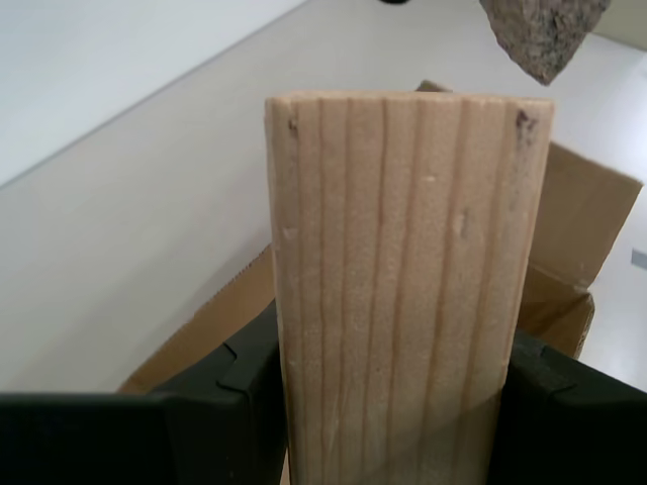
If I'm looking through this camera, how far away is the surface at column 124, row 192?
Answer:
about 42.4 cm
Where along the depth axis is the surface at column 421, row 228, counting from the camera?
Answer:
about 6.0 cm
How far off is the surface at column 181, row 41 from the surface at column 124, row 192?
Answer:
about 22.5 cm
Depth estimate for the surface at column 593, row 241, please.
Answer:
about 24.7 cm
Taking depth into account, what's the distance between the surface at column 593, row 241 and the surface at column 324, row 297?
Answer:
about 24.7 cm
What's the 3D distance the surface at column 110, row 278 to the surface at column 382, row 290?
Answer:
about 36.6 cm
